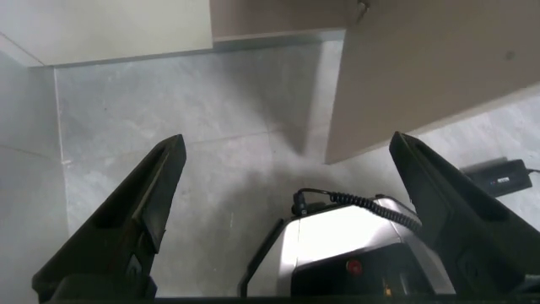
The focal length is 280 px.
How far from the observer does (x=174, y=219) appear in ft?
2.450

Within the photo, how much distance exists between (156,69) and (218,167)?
34.3 centimetres

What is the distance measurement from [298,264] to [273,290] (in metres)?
0.068

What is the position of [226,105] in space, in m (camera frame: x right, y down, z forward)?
(-0.127, -0.159, 0.815)

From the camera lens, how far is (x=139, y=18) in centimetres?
56.0

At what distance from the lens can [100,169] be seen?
2.401 feet

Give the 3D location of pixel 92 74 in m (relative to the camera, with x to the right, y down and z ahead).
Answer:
(-0.500, -0.238, 0.761)

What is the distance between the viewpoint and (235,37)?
2.302 ft

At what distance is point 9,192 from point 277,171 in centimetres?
60.5

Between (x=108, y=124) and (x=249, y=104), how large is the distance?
1.310ft

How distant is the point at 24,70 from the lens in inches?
24.09

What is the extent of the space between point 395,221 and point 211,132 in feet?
1.747

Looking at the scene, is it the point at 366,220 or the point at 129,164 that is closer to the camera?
the point at 366,220

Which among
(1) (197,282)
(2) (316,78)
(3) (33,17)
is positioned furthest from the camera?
(2) (316,78)

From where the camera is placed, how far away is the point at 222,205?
0.776 m

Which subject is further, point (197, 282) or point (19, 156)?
point (197, 282)

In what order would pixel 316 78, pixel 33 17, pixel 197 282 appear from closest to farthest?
1. pixel 33 17
2. pixel 197 282
3. pixel 316 78

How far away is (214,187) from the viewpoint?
77.8cm

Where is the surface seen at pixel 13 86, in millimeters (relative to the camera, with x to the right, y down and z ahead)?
(-547, -156, 573)

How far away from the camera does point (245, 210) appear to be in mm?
785

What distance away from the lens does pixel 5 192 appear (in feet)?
1.685

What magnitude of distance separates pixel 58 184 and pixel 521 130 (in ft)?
4.920

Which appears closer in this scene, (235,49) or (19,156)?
(19,156)
